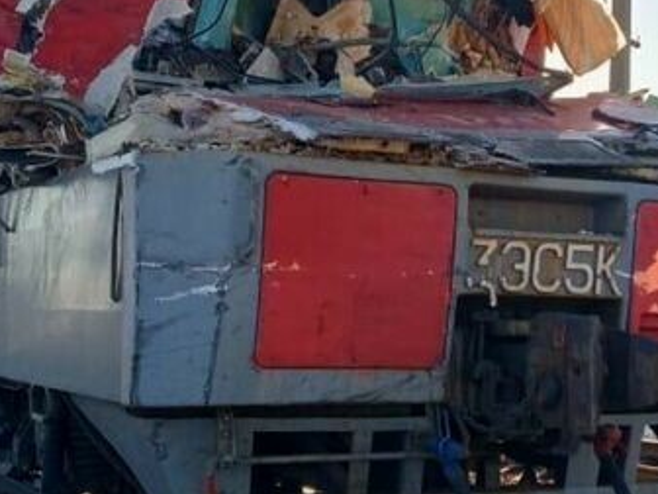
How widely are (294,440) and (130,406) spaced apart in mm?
876

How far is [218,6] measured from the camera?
18.0 ft

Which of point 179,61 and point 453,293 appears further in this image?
point 179,61

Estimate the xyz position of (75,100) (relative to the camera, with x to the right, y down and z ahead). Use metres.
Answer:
(-0.89, -0.51, 4.55)

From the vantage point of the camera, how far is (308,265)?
404cm

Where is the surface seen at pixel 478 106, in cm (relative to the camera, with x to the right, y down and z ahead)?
(58, -54, 495)

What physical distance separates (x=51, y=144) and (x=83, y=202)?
39 cm

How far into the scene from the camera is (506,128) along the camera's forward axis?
460 centimetres

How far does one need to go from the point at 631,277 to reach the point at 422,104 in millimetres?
1002

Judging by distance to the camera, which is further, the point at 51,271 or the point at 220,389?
the point at 51,271

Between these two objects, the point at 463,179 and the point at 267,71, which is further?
the point at 267,71

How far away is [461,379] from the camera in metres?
4.43

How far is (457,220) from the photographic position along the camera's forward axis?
13.9 feet

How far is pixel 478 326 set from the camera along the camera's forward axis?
445 centimetres

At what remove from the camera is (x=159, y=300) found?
388cm

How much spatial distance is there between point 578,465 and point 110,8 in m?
2.37

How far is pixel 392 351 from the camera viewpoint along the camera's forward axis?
420 cm

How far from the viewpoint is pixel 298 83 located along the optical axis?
525cm

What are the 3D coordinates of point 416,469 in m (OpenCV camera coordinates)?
(0.30, 0.77, 4.53)

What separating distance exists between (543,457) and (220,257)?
167 cm

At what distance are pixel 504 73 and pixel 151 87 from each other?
1.68m
